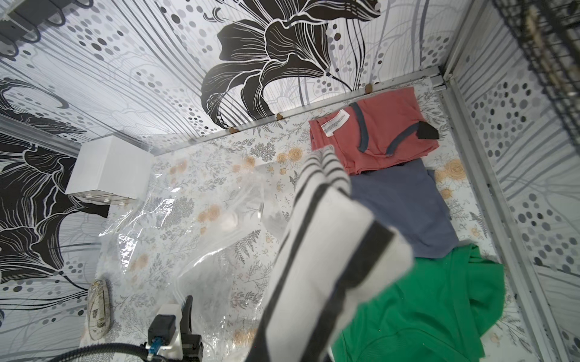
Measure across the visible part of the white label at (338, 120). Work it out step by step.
Physical span ~ 7.6 cm
Edges: (324, 132), (347, 113)
Span in pixels = sqrt((347 - 324)**2 + (132 - 113)**2) = 30 px
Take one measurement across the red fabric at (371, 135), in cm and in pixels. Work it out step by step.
Physical span ~ 17.6 cm
Edges: (360, 100), (382, 168)
Span in pixels = sqrt((382 - 360)**2 + (168 - 100)**2) = 71 px
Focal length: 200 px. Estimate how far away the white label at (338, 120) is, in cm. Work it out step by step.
Distance = focal length * physical span / span in pixels = 200 * 7.6 / 30 = 50.7 cm
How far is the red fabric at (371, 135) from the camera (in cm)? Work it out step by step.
Distance = focal length * physical span / span in pixels = 200 * 17.6 / 71 = 49.6 cm
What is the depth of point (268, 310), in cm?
10.0
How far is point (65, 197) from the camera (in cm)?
70.3
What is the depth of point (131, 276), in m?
0.641
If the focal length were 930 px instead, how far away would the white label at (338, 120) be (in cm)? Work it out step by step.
Distance = focal length * physical span / span in pixels = 930 * 7.6 / 30 = 235.6 cm
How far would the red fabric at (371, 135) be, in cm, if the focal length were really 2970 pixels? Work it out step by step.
Distance = focal length * physical span / span in pixels = 2970 * 17.6 / 71 = 736.2 cm
